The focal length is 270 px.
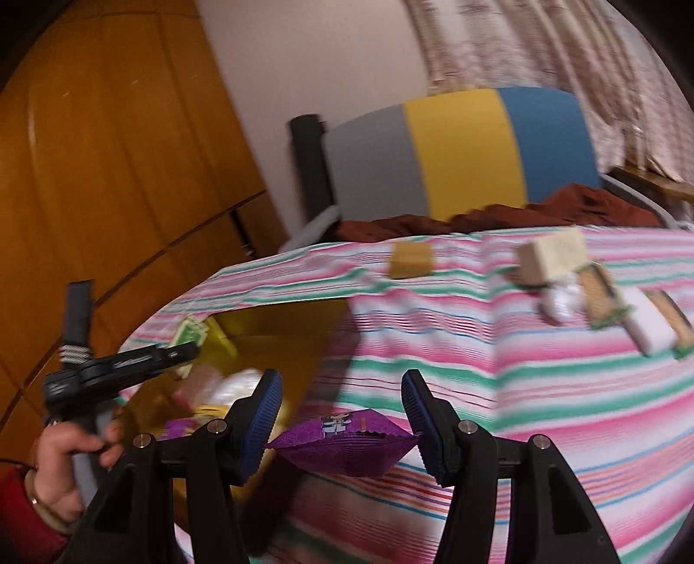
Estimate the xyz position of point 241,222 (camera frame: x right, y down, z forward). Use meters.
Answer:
(-0.478, -0.389, 1.186)

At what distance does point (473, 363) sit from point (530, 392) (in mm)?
65

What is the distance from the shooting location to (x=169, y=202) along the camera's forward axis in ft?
2.746

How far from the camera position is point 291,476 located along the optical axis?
169 millimetres

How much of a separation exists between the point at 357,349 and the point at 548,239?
0.255 metres

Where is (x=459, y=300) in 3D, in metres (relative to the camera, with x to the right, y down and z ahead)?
(0.143, -0.003, 0.298)

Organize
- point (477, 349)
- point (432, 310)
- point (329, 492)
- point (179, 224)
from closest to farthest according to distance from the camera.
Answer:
1. point (329, 492)
2. point (477, 349)
3. point (432, 310)
4. point (179, 224)

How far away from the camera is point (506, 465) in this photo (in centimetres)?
5.9

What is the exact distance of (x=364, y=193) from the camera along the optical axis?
987 mm

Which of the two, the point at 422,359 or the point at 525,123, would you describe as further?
the point at 525,123

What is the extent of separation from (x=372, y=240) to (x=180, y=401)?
1.602 ft

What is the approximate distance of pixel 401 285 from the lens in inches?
14.19

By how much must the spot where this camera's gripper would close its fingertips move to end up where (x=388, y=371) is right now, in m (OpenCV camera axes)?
(0.045, 0.030, 0.120)

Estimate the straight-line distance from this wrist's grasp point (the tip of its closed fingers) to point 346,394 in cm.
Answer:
12.7

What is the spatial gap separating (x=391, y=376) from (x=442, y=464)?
181mm

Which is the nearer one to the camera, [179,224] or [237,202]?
[179,224]

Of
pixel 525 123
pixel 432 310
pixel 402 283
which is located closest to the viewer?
pixel 432 310

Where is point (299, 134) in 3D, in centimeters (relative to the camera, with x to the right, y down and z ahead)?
(-19.4, -78.0, 105.0)

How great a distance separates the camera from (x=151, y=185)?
754mm

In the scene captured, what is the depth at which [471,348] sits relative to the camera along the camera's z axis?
0.777 feet

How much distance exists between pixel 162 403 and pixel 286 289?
1.009 ft

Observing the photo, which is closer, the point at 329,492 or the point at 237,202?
the point at 329,492

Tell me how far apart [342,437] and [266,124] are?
1535mm

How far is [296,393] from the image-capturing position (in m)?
0.272

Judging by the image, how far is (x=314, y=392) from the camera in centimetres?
20.6

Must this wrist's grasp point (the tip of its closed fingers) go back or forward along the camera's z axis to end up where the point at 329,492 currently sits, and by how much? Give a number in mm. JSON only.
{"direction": "forward", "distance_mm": 32}

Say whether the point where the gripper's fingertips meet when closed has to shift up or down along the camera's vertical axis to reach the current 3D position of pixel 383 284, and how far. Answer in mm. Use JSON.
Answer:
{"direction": "up", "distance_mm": 62}
